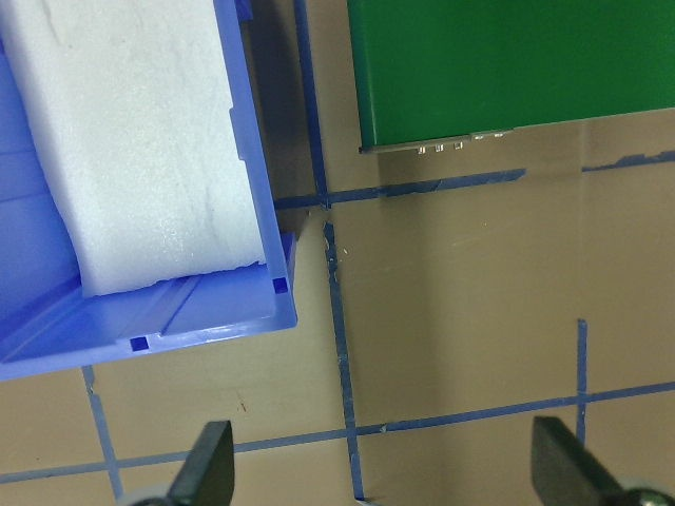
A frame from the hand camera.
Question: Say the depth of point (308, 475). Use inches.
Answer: roughly 20.2 in

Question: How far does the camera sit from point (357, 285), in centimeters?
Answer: roughly 45.8 cm

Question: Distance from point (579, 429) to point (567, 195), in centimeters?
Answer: roughly 25.6 cm

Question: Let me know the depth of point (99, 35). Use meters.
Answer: roughly 0.365 m

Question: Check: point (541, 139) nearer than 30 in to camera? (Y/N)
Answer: Y

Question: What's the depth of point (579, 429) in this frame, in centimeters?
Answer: roughly 52.2 cm

